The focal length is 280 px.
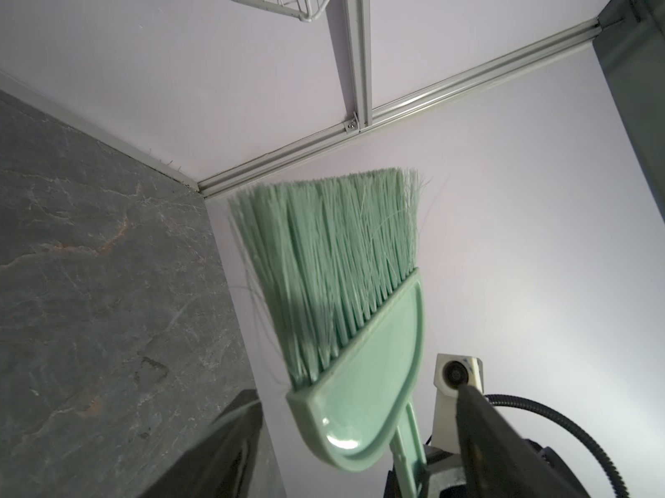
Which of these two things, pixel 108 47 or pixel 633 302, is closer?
pixel 108 47

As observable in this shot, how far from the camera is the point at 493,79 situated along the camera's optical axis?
615mm

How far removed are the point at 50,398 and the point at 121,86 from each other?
0.341m

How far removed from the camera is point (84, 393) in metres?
0.278

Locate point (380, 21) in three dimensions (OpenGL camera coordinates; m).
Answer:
(0.076, 0.330, -0.425)

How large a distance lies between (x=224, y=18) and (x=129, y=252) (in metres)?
0.299

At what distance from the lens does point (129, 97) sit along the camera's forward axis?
1.311ft

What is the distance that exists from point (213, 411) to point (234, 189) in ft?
1.418

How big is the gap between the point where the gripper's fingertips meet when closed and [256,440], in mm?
39

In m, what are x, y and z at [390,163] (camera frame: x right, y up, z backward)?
(0.135, 0.185, -0.636)

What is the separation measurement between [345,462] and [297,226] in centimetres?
7.8

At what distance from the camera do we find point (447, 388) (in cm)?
23.4

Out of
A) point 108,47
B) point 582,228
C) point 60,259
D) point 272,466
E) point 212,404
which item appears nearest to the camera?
point 60,259

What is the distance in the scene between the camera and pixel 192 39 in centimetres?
36.0

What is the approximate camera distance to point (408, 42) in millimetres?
483

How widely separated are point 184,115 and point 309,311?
49.0 cm

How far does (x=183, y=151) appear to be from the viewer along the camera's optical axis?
1.775ft

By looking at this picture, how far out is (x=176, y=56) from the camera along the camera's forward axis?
373 millimetres

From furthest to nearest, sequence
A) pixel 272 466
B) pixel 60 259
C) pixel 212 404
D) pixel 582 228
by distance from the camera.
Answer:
pixel 582 228 → pixel 272 466 → pixel 212 404 → pixel 60 259

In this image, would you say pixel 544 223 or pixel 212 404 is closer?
pixel 212 404

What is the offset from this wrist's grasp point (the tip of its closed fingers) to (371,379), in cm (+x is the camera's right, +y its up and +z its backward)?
(1.1, -0.2, -2.4)

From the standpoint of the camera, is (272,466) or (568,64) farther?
(568,64)

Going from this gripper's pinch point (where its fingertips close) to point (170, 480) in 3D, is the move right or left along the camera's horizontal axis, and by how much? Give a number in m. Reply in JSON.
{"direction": "left", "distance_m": 0.043}

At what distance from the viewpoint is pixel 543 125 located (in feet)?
1.976

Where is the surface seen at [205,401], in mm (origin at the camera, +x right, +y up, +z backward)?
(-180, -206, -422)

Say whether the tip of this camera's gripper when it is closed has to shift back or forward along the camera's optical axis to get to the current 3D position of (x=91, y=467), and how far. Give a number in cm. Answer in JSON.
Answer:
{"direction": "forward", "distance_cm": 16.8}

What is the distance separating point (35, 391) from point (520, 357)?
0.733 meters
